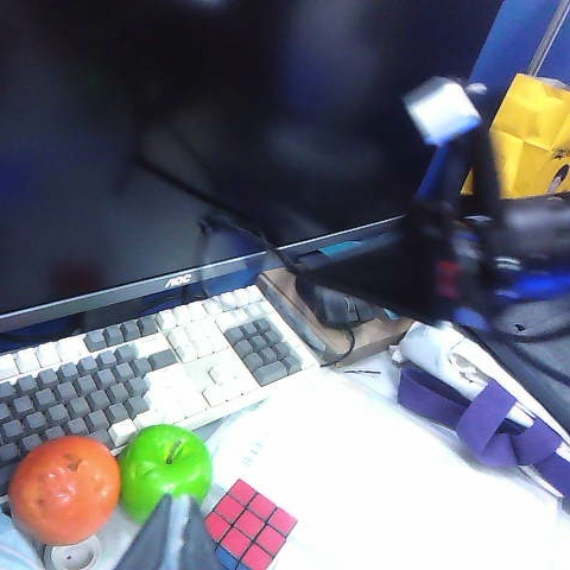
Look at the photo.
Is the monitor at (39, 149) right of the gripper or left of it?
left
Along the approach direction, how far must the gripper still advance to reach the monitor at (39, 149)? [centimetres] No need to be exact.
approximately 24cm
